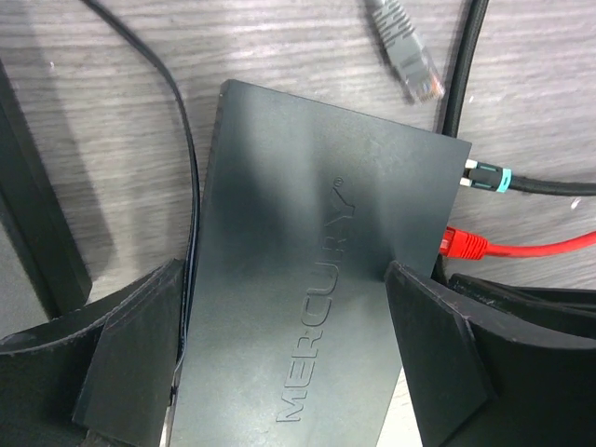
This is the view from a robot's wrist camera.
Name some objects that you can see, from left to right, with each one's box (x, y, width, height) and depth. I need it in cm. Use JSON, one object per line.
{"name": "black plastic device", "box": [0, 63, 91, 255], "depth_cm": 11.7}
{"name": "black plastic device", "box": [171, 81, 299, 366], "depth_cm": 13.5}
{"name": "gray ethernet cable", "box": [372, 0, 73, 102], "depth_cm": 14.2}
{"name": "black cable", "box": [432, 0, 57, 286], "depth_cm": 18.5}
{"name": "red ethernet cable", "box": [440, 227, 156, 33], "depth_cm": 16.7}
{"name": "black cable", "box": [509, 175, 87, 21], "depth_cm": 18.0}

